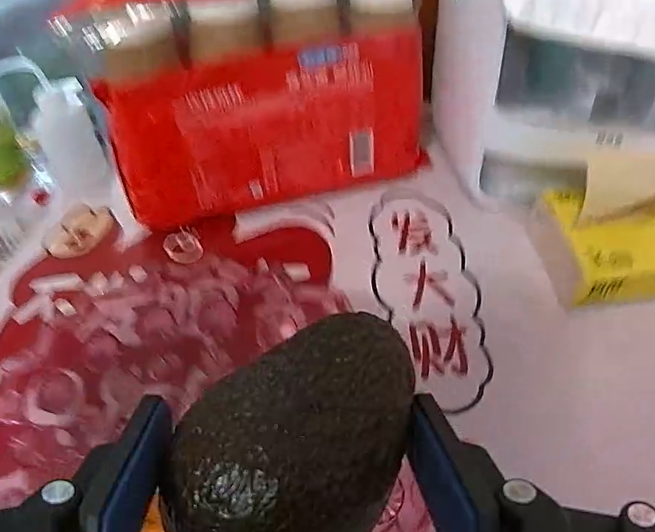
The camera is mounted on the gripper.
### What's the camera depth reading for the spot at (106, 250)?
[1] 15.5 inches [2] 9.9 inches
1

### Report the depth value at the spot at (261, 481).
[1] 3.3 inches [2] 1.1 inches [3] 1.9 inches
1

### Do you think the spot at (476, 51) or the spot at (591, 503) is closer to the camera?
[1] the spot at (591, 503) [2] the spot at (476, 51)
1

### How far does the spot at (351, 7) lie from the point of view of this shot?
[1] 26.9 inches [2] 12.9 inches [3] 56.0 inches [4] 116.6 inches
2

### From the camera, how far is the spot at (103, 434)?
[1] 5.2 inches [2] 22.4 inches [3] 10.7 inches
3

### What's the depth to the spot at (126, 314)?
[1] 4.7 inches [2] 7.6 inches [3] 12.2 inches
3

